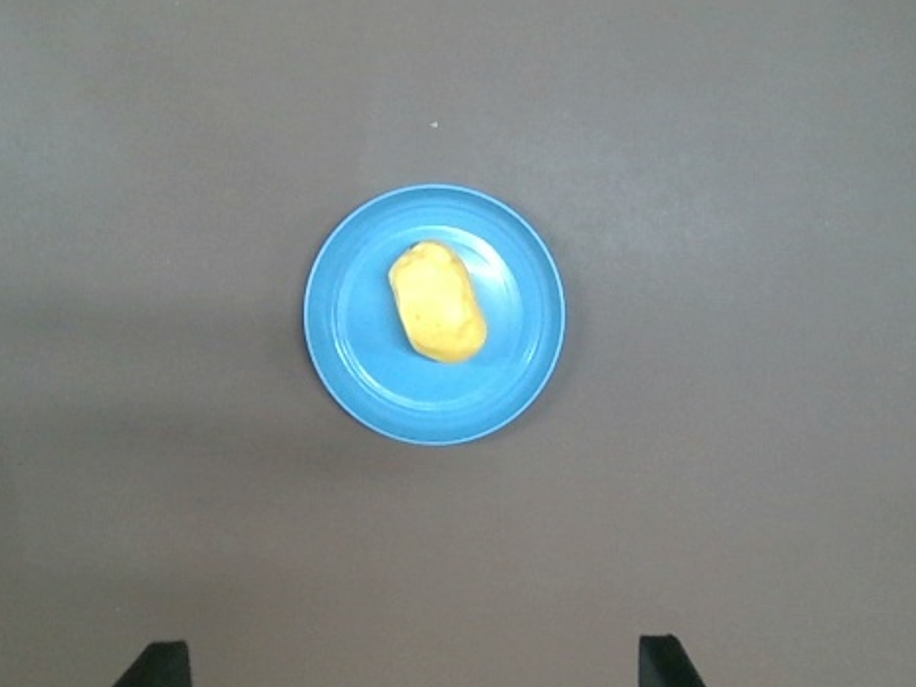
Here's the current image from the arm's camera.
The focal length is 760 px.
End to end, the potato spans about 9.0 centimetres.
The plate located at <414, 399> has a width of 19.6 centimetres.
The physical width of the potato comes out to 5.5 centimetres.
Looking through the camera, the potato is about 54.4 centimetres away.
